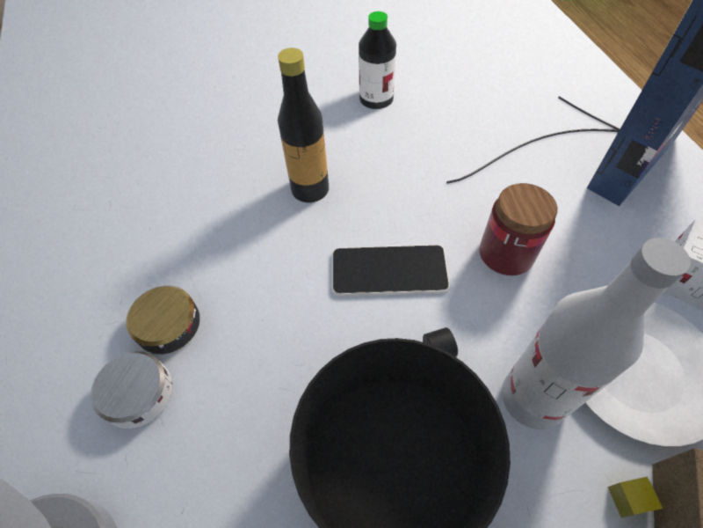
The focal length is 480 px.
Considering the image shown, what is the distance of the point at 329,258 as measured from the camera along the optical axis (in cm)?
68.8

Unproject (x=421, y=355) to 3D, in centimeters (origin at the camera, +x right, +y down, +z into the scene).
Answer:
(7.4, 9.7, 51.2)

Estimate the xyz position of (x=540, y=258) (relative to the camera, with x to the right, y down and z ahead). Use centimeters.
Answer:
(26.6, -0.8, 67.8)

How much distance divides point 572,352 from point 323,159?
428 millimetres

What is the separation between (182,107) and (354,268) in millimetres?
470

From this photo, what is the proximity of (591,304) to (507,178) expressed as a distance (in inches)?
16.35

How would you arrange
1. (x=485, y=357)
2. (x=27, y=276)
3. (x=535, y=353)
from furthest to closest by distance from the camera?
(x=27, y=276) → (x=485, y=357) → (x=535, y=353)

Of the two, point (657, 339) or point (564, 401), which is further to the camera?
point (657, 339)

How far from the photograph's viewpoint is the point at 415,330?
624 millimetres

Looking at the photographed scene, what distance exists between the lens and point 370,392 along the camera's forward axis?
0.578 metres

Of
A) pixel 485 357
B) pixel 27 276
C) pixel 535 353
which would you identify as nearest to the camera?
pixel 535 353

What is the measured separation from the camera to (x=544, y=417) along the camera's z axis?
515 mm

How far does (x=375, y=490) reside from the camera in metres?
0.520

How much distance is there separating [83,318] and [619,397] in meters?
0.683

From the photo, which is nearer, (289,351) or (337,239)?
(289,351)

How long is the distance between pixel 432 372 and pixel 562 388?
0.137 meters

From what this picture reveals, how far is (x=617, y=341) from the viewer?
37.8 cm

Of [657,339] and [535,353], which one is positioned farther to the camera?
[657,339]

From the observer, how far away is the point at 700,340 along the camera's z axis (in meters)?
0.588

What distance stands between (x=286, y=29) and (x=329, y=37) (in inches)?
3.67

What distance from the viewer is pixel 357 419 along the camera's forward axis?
0.561 metres

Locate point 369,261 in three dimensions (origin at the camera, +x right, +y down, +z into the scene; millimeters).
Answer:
(25, -3, 673)

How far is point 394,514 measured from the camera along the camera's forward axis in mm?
507
